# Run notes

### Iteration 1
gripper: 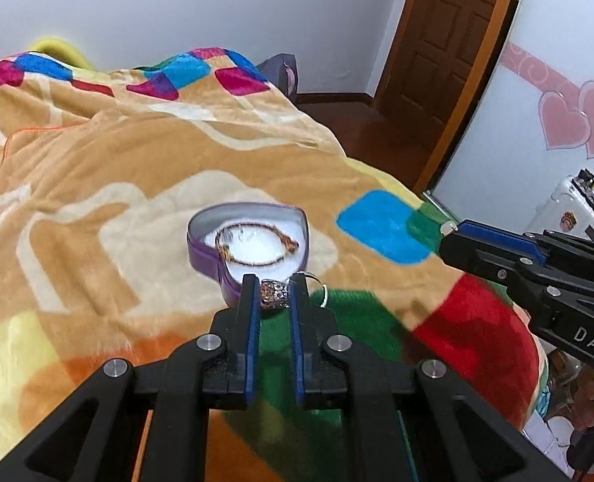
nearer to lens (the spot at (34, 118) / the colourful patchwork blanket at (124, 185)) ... colourful patchwork blanket at (124, 185)
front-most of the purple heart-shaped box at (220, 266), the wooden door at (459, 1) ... purple heart-shaped box

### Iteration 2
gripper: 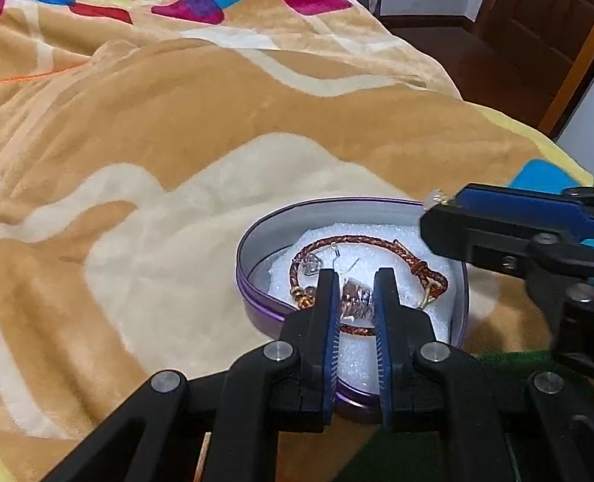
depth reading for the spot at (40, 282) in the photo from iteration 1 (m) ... 0.177
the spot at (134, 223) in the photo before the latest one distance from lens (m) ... 0.251
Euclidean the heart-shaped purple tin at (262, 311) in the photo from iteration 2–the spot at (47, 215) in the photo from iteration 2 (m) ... 0.142
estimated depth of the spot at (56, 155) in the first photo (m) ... 0.294
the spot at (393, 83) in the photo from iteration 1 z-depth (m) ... 1.894
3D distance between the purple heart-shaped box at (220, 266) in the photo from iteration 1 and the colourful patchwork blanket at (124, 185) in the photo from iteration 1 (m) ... 0.142
